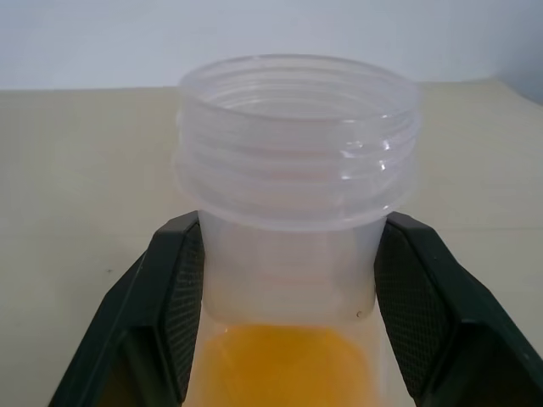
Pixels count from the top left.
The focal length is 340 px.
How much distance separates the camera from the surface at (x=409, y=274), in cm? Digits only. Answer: 6.9
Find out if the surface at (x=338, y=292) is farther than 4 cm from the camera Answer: Yes
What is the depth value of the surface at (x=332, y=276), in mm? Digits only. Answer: 78
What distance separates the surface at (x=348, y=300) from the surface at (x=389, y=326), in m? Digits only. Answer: 0.011
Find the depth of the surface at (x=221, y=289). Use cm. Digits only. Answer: 8.3
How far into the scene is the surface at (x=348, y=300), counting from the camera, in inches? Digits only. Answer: 3.2
